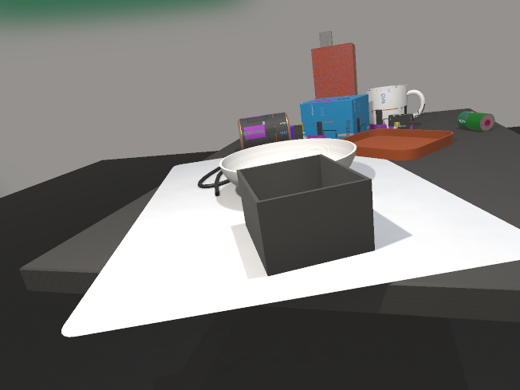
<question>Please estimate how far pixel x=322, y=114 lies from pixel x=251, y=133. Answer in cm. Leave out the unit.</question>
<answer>16</answer>
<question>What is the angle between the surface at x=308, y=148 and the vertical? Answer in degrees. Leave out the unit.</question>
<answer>27</answer>
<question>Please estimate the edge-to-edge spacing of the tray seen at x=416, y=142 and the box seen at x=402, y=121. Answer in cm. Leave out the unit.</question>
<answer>5</answer>
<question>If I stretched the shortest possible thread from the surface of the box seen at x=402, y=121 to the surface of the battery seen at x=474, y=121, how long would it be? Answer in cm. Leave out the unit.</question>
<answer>8</answer>
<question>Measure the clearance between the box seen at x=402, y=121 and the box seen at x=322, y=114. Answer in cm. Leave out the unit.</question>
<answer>4</answer>
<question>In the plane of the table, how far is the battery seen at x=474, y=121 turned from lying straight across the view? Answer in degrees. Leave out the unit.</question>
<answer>80</answer>
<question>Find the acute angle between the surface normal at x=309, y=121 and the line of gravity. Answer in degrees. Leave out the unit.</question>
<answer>90</answer>
